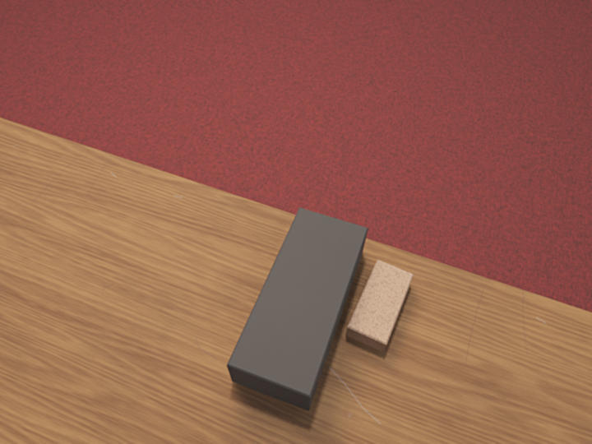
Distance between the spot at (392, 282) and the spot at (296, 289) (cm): 6.3 centimetres
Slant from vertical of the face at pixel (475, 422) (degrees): 90 deg
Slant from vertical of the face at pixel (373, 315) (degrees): 90 deg
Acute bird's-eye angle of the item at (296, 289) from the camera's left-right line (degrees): 70 deg
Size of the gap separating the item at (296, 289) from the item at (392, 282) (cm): 0.6 centimetres
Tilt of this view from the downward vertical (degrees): 35 deg
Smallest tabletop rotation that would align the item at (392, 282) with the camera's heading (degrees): 25 deg
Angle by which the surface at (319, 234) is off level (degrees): 0 deg
